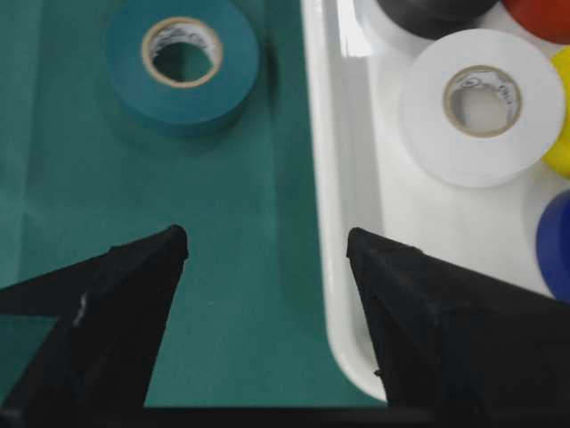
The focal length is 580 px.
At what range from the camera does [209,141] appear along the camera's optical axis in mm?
284

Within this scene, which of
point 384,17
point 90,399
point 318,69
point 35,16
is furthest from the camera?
point 384,17

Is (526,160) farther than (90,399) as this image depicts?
Yes

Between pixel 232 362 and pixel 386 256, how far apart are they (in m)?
0.156

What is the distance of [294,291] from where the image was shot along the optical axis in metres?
0.274

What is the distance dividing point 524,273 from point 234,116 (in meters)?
0.165

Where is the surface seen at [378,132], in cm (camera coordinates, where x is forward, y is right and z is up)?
(29.7, 5.0, 4.7)

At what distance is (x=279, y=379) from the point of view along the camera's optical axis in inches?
10.38

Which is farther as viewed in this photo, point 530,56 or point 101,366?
point 530,56

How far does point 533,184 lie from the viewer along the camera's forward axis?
0.990ft

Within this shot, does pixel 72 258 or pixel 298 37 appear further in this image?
pixel 298 37

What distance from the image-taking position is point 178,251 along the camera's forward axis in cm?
14.7

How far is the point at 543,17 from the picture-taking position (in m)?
0.308

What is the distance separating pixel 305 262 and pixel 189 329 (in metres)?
0.062

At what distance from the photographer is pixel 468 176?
271 mm

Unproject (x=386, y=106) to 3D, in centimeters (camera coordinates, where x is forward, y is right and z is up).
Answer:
(30.1, 5.5, 6.1)

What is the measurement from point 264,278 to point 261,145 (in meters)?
0.066

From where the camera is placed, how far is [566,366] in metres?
0.079

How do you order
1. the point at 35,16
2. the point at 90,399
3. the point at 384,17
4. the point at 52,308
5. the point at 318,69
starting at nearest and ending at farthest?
the point at 52,308, the point at 90,399, the point at 318,69, the point at 35,16, the point at 384,17

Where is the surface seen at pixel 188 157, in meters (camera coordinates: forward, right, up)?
(0.281, -0.045, 0.032)

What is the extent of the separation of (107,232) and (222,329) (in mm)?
69

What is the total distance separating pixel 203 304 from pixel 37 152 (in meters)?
0.105

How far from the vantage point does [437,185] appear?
295 mm
